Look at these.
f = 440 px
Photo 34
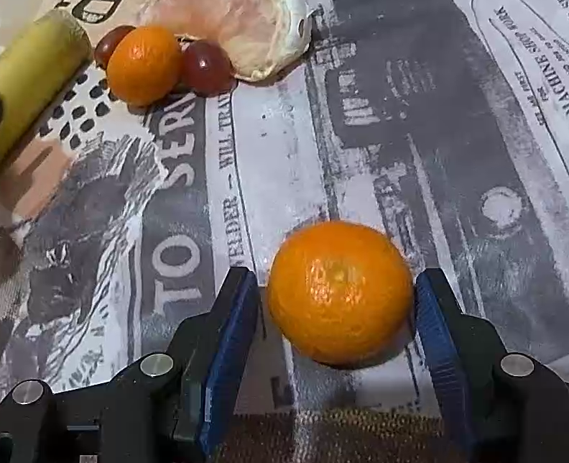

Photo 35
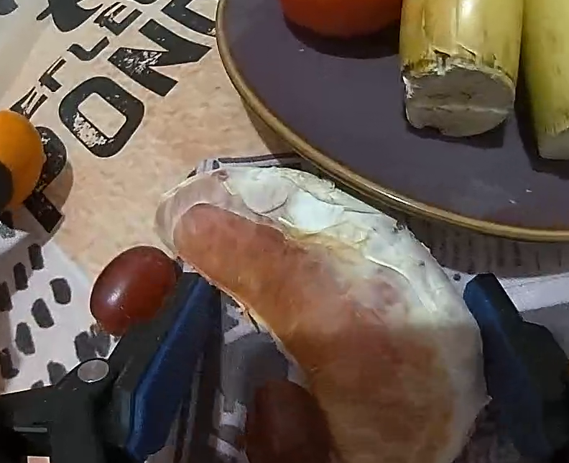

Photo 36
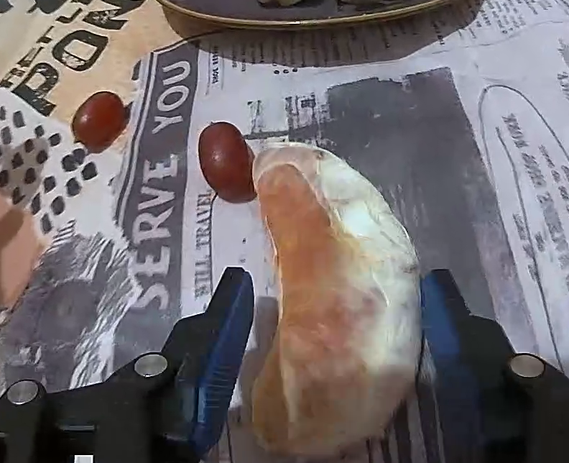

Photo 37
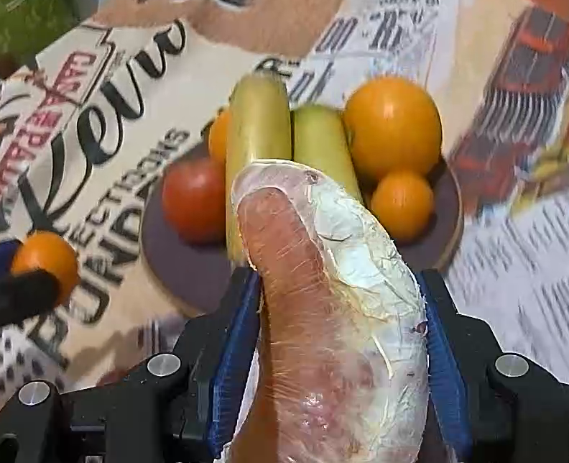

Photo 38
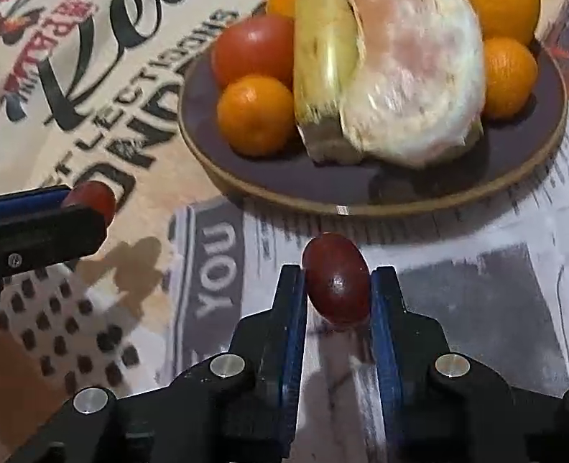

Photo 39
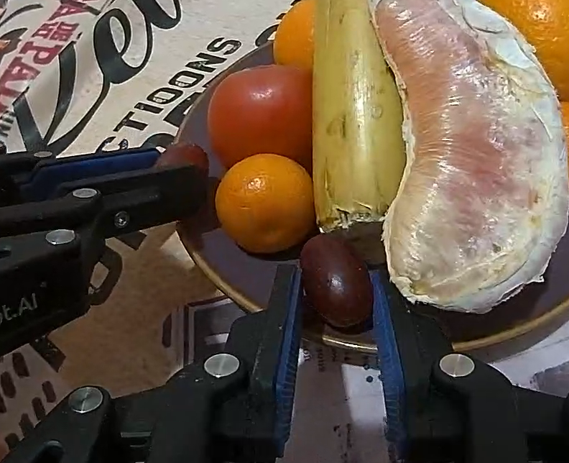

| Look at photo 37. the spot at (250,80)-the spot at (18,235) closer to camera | The spot at (250,80) |
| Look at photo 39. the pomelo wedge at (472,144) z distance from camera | 10.2 cm |
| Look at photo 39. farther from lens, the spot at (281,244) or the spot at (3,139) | The spot at (3,139) |
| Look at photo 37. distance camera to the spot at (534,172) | 25.2 cm |
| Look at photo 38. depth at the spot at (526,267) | 15.1 cm |
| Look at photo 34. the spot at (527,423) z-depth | 6.2 cm |
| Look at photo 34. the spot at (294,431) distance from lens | 11.2 cm |
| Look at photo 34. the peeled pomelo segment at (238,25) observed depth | 17.0 cm |
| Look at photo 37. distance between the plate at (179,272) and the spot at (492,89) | 26.4 cm |
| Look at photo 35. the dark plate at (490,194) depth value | 10.6 cm |
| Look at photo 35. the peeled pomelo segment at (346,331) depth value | 10.1 cm |
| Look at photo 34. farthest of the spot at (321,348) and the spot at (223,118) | The spot at (223,118) |
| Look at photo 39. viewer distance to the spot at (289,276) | 11.7 cm |
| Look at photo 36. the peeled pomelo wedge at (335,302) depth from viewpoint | 11.4 cm |
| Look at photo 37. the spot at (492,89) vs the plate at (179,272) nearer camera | The plate at (179,272) |
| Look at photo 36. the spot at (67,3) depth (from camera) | 25.3 cm |
